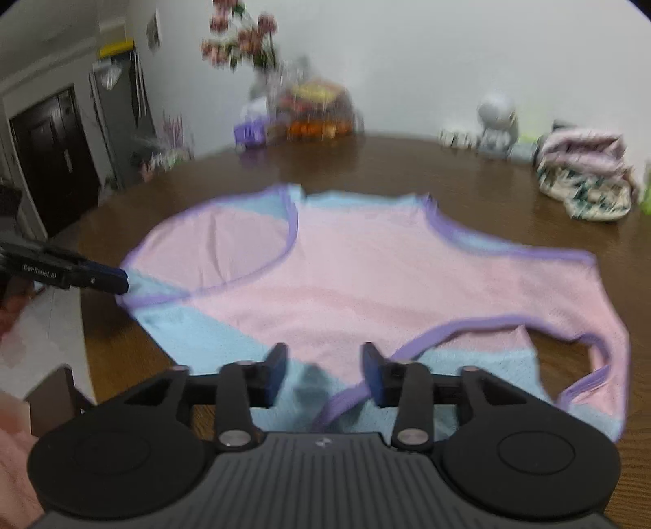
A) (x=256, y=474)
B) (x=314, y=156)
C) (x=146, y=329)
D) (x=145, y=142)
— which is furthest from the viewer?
(x=145, y=142)

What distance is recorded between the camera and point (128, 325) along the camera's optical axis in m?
0.248

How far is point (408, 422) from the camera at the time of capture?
0.204 ft

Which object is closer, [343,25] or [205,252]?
[205,252]

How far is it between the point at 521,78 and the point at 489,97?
3.77 inches

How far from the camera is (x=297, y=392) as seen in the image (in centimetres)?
17.5

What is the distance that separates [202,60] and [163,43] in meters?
0.788

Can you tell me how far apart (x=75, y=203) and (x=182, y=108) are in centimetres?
266.7

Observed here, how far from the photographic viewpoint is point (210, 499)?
1.42 inches

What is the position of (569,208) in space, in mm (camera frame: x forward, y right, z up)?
(318, 342, 98)

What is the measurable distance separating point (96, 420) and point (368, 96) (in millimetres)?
931

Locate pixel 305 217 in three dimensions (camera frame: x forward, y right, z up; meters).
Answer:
(0.367, -0.025, 0.074)

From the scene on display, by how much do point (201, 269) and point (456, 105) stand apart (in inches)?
26.45

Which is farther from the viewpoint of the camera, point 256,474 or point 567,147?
point 567,147

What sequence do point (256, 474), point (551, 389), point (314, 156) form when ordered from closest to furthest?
point (256, 474), point (551, 389), point (314, 156)

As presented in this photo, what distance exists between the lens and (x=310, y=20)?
2.400ft

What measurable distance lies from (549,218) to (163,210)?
2.075 feet

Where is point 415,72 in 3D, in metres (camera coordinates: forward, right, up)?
(0.624, 0.228, 0.525)

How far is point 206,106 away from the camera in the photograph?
151.4 cm

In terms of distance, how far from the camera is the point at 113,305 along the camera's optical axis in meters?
0.280

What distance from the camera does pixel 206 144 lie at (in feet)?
5.763

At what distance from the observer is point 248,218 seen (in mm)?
392

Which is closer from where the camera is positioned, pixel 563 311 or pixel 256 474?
pixel 256 474
